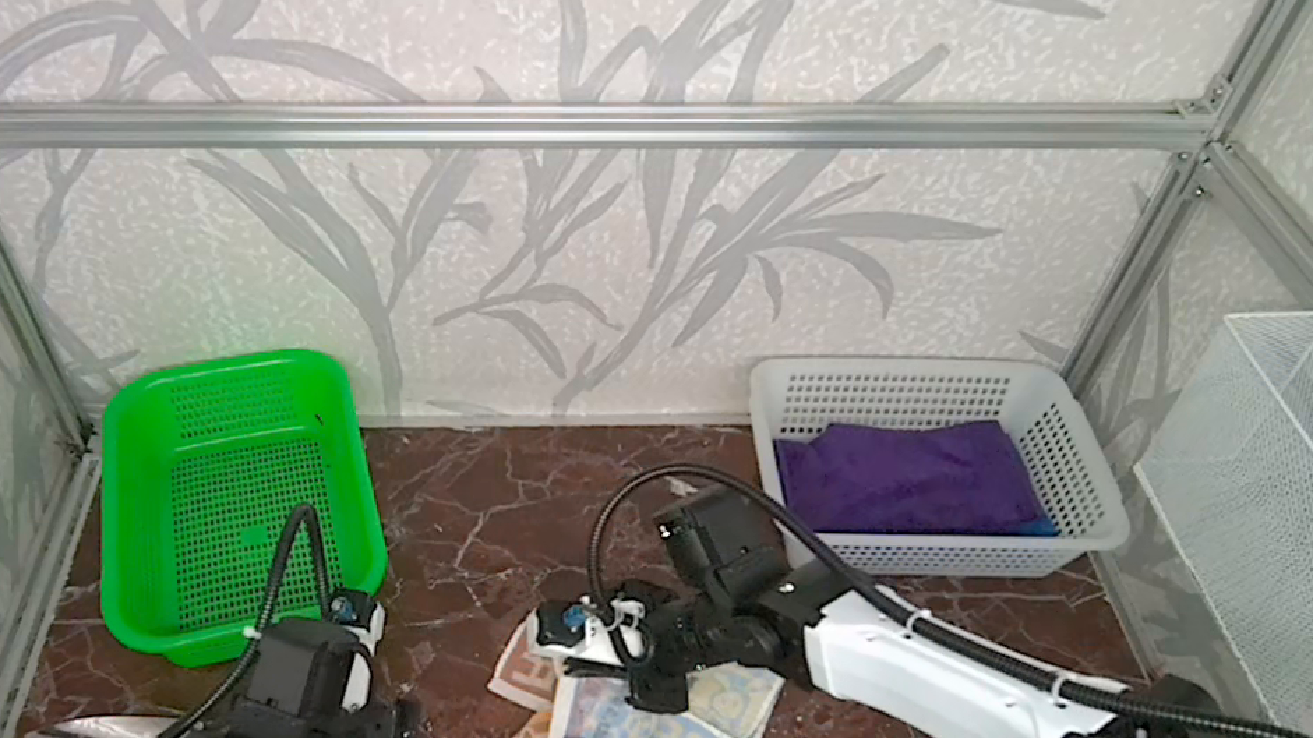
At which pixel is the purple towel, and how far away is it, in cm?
(959, 473), 115.2 cm
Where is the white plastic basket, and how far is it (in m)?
(1029, 395), 1.171 m
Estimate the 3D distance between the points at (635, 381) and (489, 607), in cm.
35.7
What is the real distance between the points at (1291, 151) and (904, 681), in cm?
69.5
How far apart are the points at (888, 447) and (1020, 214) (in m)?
0.28
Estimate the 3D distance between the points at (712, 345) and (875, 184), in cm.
25.3
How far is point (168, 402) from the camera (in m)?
1.17
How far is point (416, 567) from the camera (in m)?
1.10
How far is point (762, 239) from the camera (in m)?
1.10
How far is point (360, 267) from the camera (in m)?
1.12
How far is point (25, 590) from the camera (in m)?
1.14
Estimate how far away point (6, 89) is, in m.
0.96
